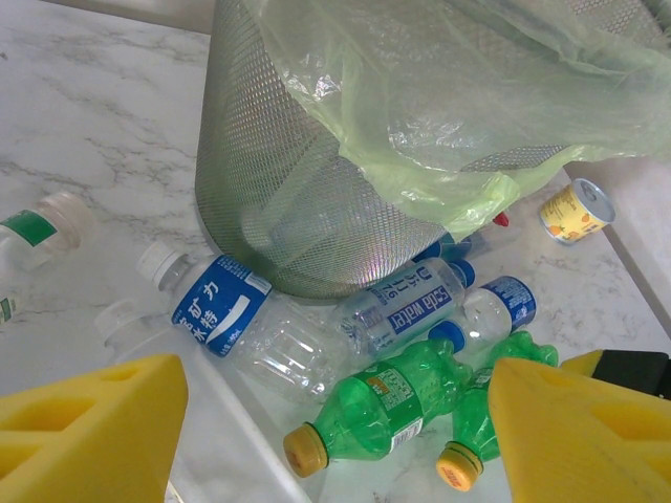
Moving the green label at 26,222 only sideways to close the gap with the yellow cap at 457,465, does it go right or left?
right

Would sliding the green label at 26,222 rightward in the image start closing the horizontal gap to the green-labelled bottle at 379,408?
yes

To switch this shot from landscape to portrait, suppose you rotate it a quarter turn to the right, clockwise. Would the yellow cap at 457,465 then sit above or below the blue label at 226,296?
below

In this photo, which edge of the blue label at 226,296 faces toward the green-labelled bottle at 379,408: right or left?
right

